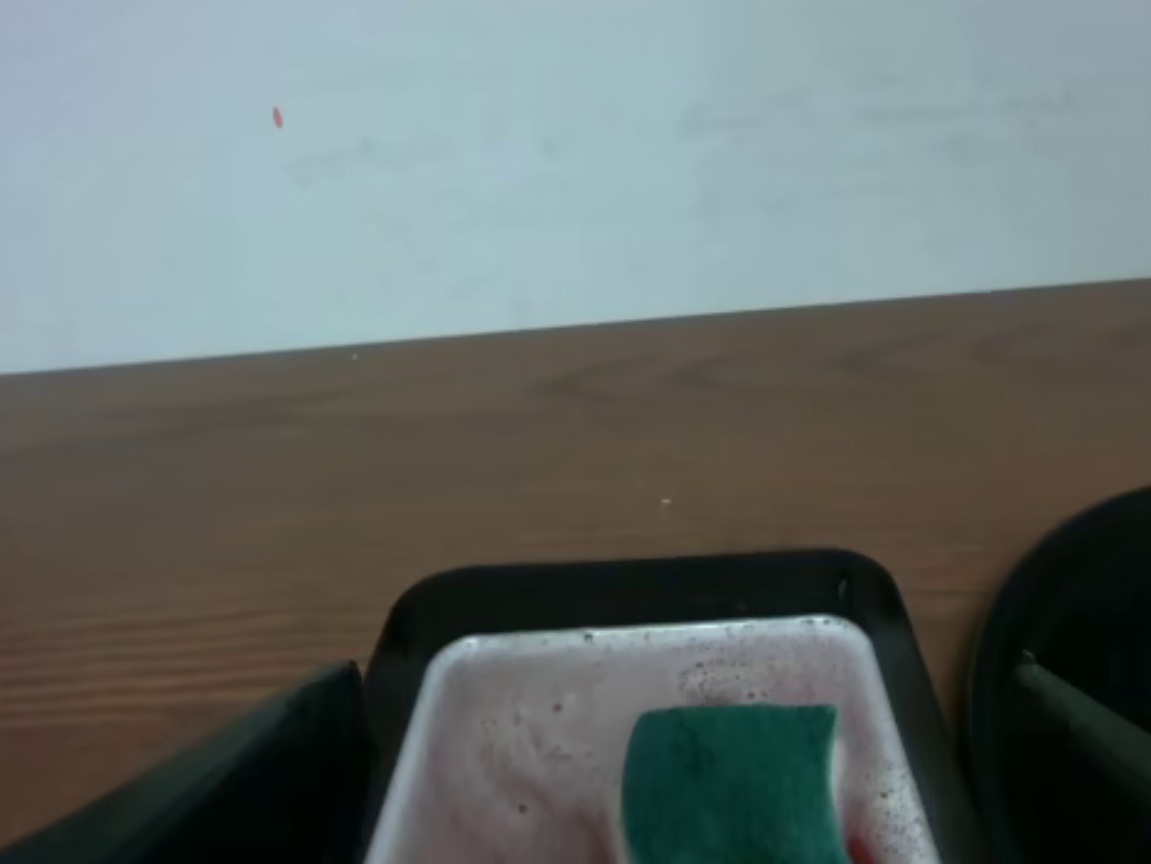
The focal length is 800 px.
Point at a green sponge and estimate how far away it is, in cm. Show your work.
Position in the image: (729, 803)
Edges: (623, 784), (830, 784)
Size in pixels = 830 - 623 = 207 px
Actual size ≈ 6.1 cm
Depth = focal length × actual size / size in pixels = 800 × 6.1 / 207 = 23.6 cm
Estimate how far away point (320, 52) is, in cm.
49.2
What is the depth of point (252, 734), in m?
0.072
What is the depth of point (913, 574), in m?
0.356
